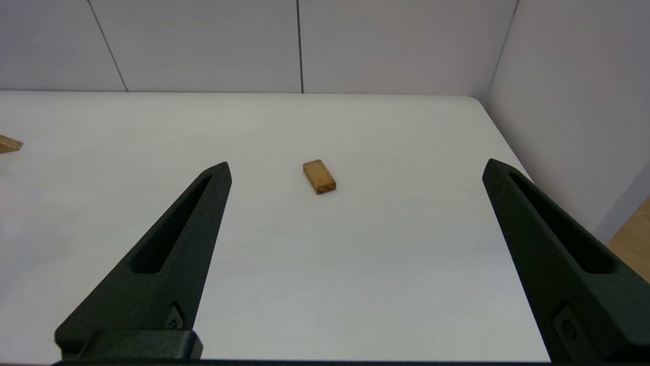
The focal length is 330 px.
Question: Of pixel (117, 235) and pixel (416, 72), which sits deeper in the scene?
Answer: pixel (416, 72)

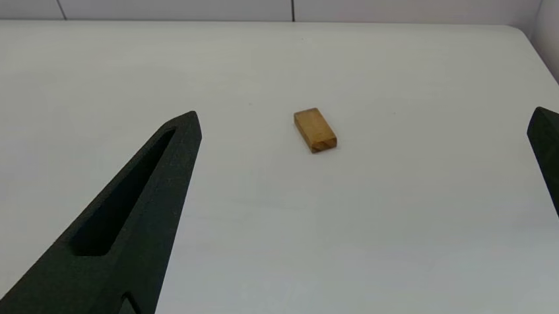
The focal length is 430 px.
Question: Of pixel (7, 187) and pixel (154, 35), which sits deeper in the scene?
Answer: pixel (154, 35)

